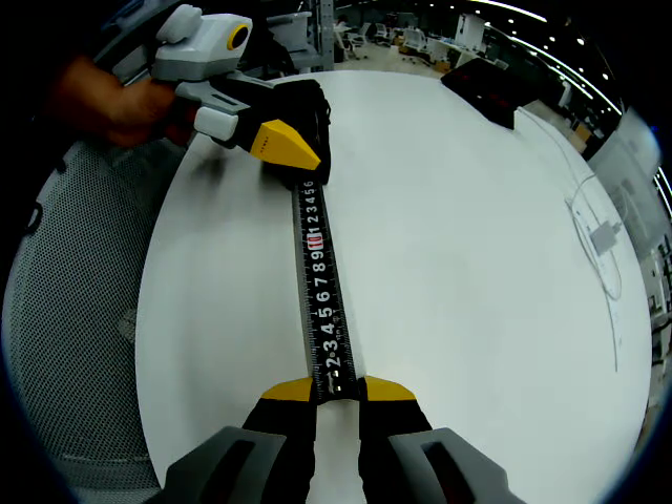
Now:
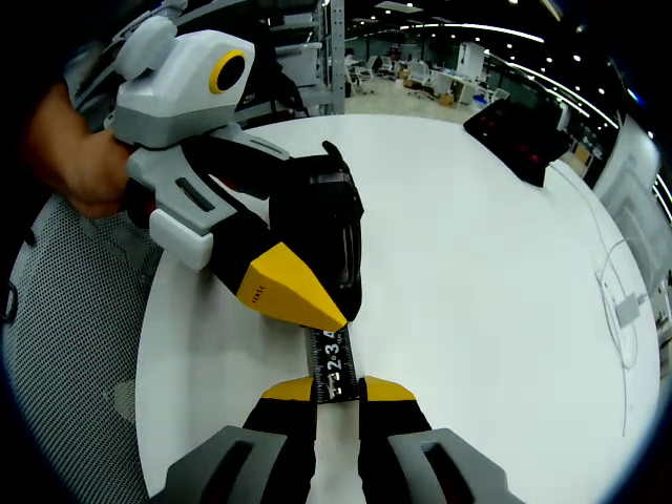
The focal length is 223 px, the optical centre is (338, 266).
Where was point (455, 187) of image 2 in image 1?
[420, 117]
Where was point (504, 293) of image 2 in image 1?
[459, 185]
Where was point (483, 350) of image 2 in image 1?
[439, 217]
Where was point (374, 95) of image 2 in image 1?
[367, 60]
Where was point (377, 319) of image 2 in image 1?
[346, 188]
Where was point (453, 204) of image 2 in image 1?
[416, 127]
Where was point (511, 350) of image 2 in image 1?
[469, 224]
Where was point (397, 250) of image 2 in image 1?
[364, 150]
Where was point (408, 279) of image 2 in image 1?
[372, 166]
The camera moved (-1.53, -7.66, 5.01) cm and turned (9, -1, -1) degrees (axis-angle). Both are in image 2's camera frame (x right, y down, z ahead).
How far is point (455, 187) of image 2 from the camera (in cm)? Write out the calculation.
In image 1: (420, 117)
Lens distortion: too large to triangulate
Estimated depth ≈ 23.7 cm
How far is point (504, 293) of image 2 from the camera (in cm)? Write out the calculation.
In image 1: (459, 185)
Lens distortion: too large to triangulate
Estimated depth ≈ 15.9 cm
